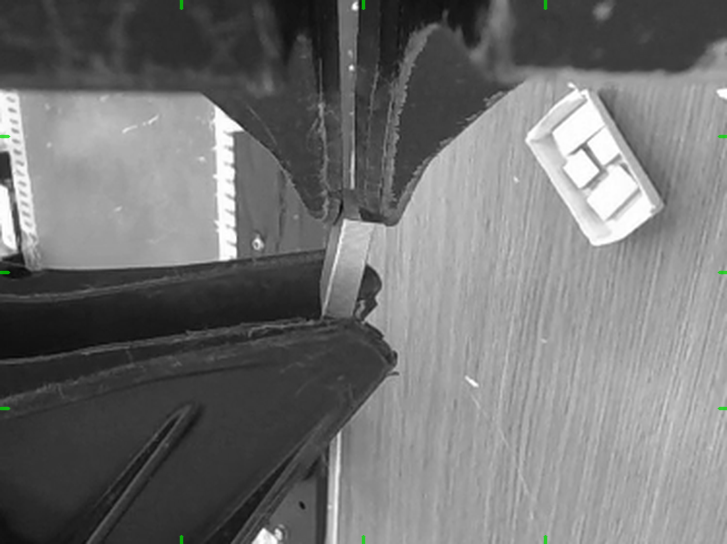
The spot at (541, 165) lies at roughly 33.9 cm from the camera.
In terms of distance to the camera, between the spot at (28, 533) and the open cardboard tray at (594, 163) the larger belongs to the open cardboard tray at (594, 163).
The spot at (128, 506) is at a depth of 13.1 cm.
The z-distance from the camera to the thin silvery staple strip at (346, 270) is 14.3 cm.
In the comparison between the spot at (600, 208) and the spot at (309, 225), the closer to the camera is the spot at (600, 208).
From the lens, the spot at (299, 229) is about 46.6 cm away.
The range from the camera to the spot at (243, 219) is 50.6 cm.
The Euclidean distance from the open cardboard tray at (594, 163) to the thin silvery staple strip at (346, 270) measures 20.1 cm.
